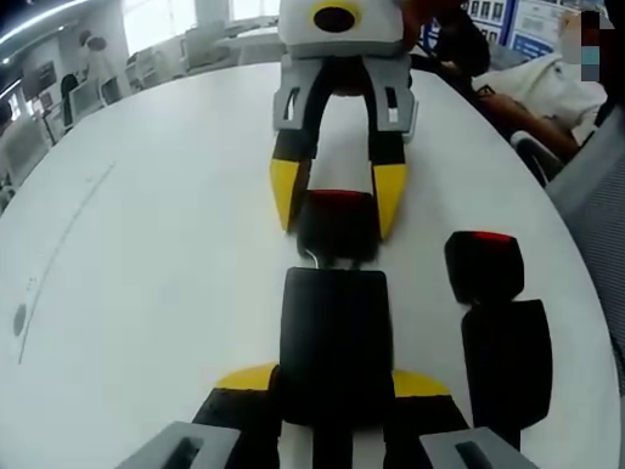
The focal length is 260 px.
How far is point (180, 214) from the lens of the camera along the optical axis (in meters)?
0.200

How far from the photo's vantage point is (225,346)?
12.9 centimetres

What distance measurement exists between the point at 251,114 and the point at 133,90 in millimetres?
4180

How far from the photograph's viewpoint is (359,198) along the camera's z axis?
0.165m

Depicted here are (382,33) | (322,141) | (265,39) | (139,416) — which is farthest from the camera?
(265,39)

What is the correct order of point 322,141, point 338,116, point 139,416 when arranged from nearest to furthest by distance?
point 139,416 → point 322,141 → point 338,116

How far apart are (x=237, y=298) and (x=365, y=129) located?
24.0cm

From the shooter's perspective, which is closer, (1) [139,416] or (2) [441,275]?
(1) [139,416]

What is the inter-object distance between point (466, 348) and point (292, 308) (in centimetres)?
9.6

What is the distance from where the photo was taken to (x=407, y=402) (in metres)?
0.073

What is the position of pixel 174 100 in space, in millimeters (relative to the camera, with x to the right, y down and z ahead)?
(-293, -286, 435)

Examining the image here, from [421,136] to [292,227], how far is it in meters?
0.209

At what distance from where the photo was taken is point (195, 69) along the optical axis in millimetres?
2554

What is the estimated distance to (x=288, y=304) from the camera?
111 mm

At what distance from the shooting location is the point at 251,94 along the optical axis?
392 millimetres

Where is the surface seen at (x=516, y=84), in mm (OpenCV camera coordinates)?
(757, -596, 625)

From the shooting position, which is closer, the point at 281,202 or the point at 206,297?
the point at 206,297

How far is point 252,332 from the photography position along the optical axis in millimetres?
135

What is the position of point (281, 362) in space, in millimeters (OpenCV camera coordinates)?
(-13, 52, 96)

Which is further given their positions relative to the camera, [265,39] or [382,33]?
[265,39]

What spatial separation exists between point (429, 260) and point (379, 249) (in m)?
0.036

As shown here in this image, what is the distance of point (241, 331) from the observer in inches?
5.34

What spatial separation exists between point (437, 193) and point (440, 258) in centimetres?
7.3
